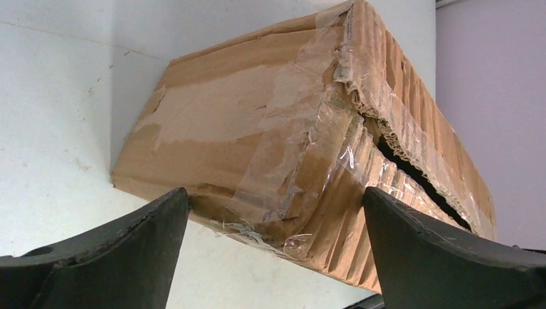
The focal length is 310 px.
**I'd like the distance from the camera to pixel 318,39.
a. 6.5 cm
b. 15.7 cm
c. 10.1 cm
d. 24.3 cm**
b. 15.7 cm

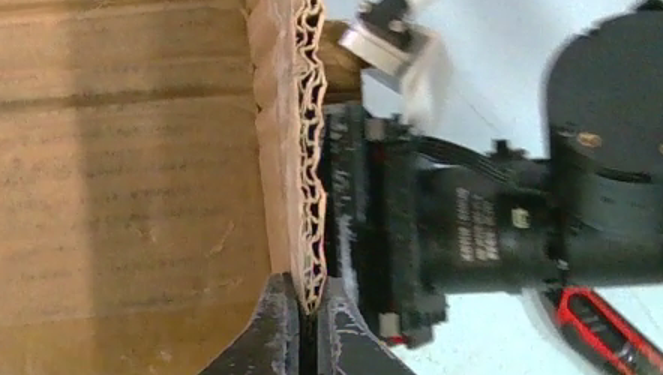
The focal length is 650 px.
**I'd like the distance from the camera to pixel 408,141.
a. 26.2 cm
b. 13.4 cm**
a. 26.2 cm

